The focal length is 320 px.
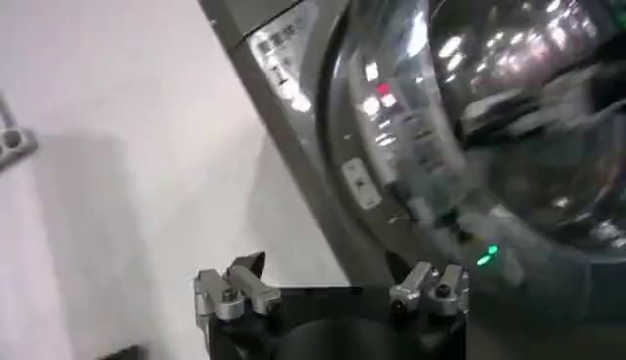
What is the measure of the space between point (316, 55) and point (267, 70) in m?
0.09

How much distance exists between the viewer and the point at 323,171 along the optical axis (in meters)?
0.56

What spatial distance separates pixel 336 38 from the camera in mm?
540

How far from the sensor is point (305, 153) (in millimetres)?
561

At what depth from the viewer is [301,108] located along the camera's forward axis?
55.4 cm

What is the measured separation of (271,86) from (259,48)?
71 millimetres

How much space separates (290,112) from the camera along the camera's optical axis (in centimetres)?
55.8

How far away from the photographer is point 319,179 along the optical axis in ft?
1.84

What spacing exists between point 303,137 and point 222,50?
0.23 metres

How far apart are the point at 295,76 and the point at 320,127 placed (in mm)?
97

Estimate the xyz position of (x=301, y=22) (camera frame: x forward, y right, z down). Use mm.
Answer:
(549, -16, -270)

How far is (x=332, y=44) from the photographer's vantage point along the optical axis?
1.775 feet

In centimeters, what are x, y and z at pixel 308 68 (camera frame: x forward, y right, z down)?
(54.9, -0.4, -19.0)

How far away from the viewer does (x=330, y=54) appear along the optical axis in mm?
543

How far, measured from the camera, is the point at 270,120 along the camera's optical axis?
579mm

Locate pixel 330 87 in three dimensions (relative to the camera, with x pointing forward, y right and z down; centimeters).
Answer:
(54.6, 3.3, -15.7)
